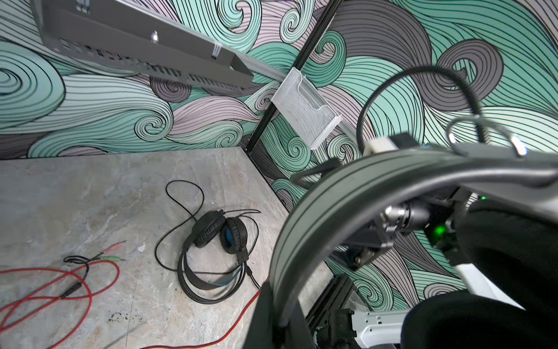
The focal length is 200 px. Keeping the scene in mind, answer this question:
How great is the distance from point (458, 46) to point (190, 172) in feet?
2.975

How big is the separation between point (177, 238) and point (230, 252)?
154 millimetres

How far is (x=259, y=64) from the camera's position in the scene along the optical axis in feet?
2.328

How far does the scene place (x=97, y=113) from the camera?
1.726 ft

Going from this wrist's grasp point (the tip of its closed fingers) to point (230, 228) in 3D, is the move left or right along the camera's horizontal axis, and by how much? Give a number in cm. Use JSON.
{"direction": "left", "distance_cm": 12.4}

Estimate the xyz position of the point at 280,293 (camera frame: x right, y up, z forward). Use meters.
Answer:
(0.002, -0.039, 0.071)

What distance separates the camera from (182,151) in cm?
76.8

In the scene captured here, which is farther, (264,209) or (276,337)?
(264,209)

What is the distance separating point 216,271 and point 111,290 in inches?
9.12

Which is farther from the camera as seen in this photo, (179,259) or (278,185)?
(278,185)

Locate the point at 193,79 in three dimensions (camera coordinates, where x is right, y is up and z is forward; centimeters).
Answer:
(-18.5, 21.3, 44.7)

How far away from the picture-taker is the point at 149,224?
535mm

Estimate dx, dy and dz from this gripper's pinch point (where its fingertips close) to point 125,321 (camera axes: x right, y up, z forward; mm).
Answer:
(-301, -217, 300)

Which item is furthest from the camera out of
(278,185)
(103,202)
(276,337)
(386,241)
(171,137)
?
(278,185)

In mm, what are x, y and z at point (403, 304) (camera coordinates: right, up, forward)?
(477, -431, 723)

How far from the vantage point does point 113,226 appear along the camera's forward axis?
0.484m

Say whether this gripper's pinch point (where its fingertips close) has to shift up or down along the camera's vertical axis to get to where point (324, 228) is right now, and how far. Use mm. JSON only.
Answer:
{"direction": "up", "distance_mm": 35}

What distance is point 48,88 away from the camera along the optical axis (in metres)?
0.435

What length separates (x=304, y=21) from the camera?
70.6 cm

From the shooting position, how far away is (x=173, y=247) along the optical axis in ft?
1.739

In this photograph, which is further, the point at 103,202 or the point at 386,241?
the point at 103,202

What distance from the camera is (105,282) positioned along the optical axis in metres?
0.414

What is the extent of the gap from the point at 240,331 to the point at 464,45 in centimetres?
93.4

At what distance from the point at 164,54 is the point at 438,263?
0.929 meters

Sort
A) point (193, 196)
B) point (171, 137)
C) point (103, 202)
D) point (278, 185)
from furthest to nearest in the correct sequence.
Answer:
point (278, 185) → point (171, 137) → point (193, 196) → point (103, 202)

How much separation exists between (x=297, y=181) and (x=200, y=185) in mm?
518

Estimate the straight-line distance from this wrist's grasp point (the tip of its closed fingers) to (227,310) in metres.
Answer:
0.507
